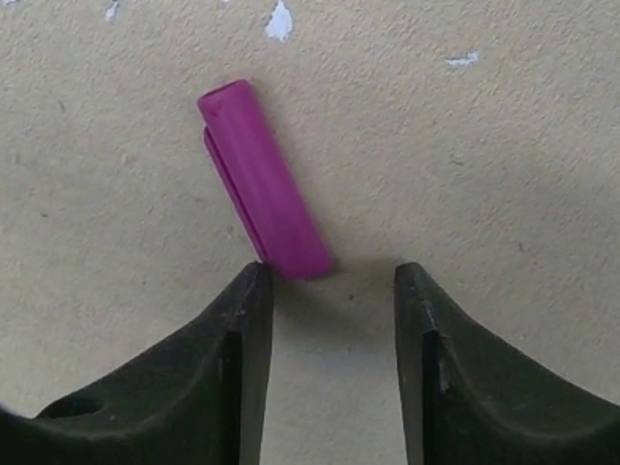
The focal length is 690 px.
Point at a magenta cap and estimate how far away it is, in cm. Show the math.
Location: (241, 144)
Edges: (216, 90), (305, 279)
Size in pixels = sqrt((305 - 216)^2 + (279 - 90)^2) = 209 px
Physical size: about 4.4 cm
Distance from the camera = focal length * physical size / size in pixels = 690 * 4.4 / 209 = 14.5 cm
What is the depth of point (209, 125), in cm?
13.8
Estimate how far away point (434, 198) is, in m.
0.145
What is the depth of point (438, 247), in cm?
14.9
